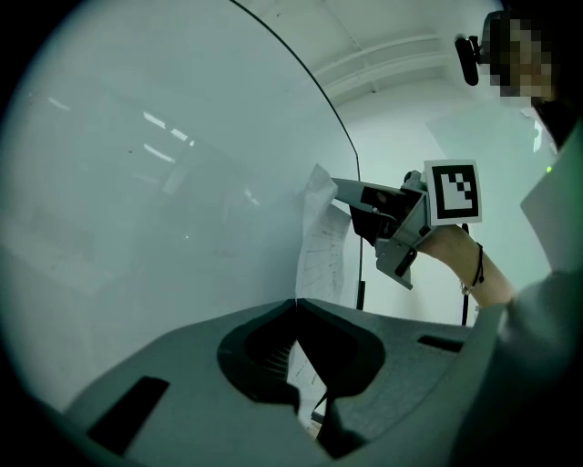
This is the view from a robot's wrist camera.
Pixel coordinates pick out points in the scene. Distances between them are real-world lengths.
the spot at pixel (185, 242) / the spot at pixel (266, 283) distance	8.1 cm
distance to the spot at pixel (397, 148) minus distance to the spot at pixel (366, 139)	-20.5 cm
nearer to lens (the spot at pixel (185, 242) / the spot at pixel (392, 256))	the spot at pixel (185, 242)
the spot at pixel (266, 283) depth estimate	13.0 cm
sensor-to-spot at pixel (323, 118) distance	31.1 cm
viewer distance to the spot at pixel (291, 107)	19.6 cm
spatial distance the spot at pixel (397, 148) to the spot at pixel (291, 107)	132.8 cm
